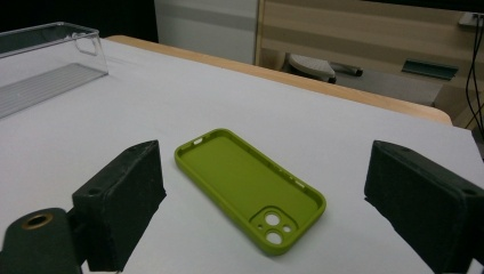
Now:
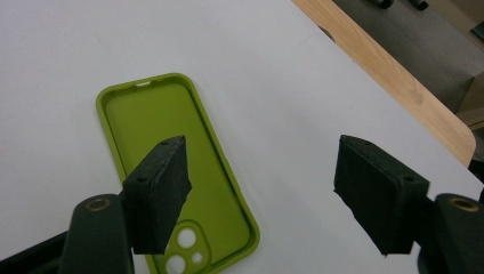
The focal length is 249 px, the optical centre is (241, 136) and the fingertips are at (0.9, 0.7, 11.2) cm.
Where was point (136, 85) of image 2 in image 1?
[193, 142]
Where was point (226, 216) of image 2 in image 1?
[293, 197]
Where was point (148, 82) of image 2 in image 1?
[201, 139]
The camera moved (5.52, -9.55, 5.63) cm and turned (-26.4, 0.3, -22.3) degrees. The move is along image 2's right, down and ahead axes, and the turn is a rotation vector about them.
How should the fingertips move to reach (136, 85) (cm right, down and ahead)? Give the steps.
In image 1: (193, 142)
Lens distortion: small
With the camera's turn undone = (193, 142) rotated by (26.4, -0.3, 22.3) degrees = (212, 0)
Shift in y = 0 - 85 = -85 px
Pixels from centre = 0 - 136 = -136 px
Depth = (focal length * move down - pixels from centre * move ahead) / shift = (249 * (-9.55) - (-136) * 5.63) / (-85) = (-2377.95 - (-765.68)) / (-85) = -1612.27 / (-85) = 19.0 cm
Right of the camera = (x - centre x) * depth / focal length = (136 - 241) * 19.0 / 249 = -8.0 cm
Down from the camera = (y - centre y) * depth / focal length = (85 - 136) * 19.0 / 249 = -3.9 cm
From the fingertips = (right, down, depth) - fingertips = (-8.0, -3.9, 19.0) - (0.9, 0.7, 11.2) = (-8.9, -4.6, 7.8) cm
Between the fingers? no
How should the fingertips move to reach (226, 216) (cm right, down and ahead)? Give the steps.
In image 1: (293, 197)
Lens distortion: small
With the camera's turn undone = (293, 197) rotated by (26.4, -0.3, 22.3) degrees = (286, 98)
Shift in y = 98 - 216 = -118 px
Pixels from centre = 98 - 136 = -38 px
Depth = (focal length * move down - pixels from centre * move ahead) / shift = (249 * (-9.55) - (-38) * 5.63) / (-118) = (-2377.95 - (-213.94)) / (-118) = -2164.01 / (-118) = 18.3 cm
Right of the camera = (x - centre x) * depth / focal length = (226 - 241) * 18.3 / 249 = -1.1 cm
Down from the camera = (y - centre y) * depth / focal length = (216 - 136) * 18.3 / 249 = 5.9 cm
From the fingertips = (right, down, depth) - fingertips = (-1.1, 5.9, 18.3) - (0.9, 0.7, 11.2) = (-2.0, 5.2, 7.1) cm
Between the fingers? no
